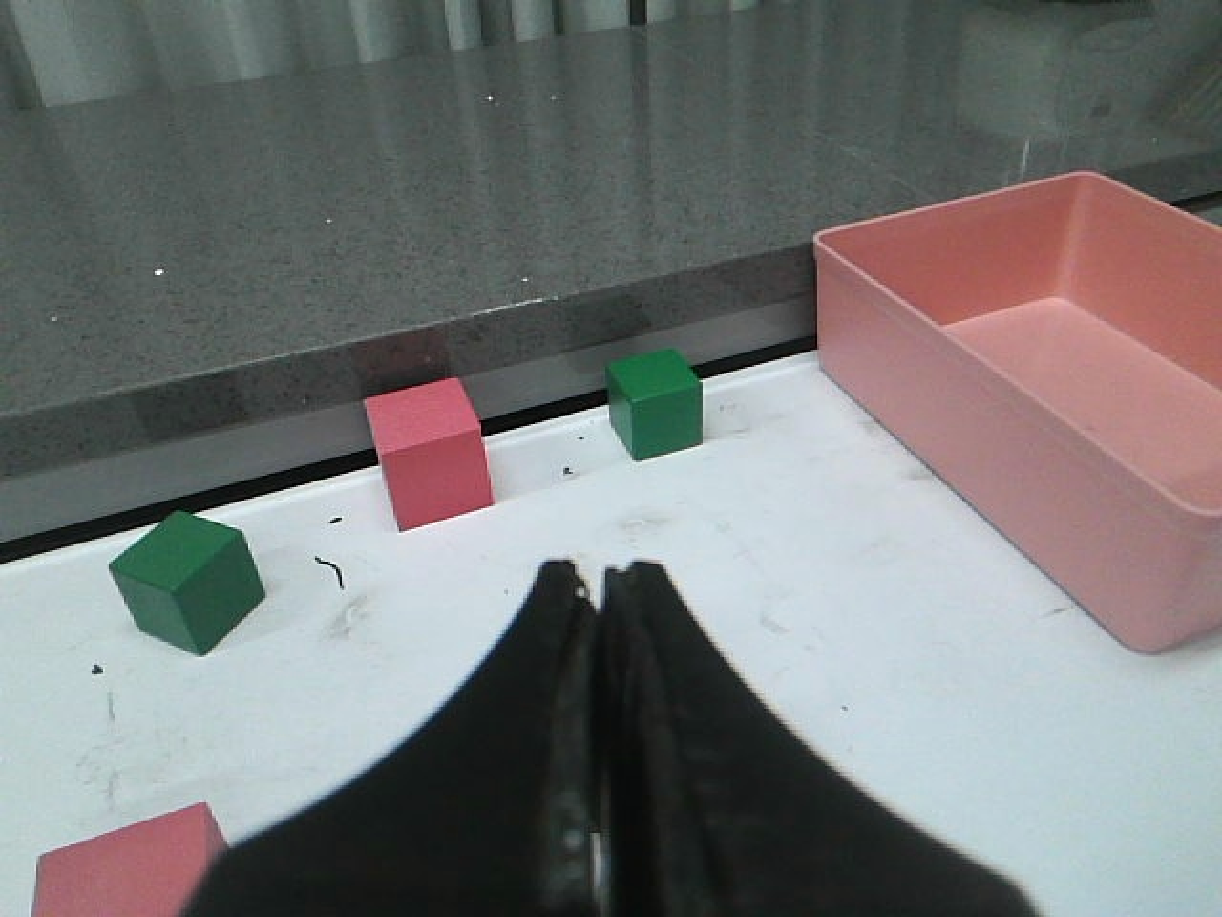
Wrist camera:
Reading the scene left to right like a line of text, which comes first, the pink cube @ (x=426, y=425) or the green cube @ (x=188, y=583)?
the green cube
Swiping on a touchscreen showing this image from the green cube @ (x=188, y=583) straight over to the pink cube @ (x=426, y=425), would the swipe go right or left?
right
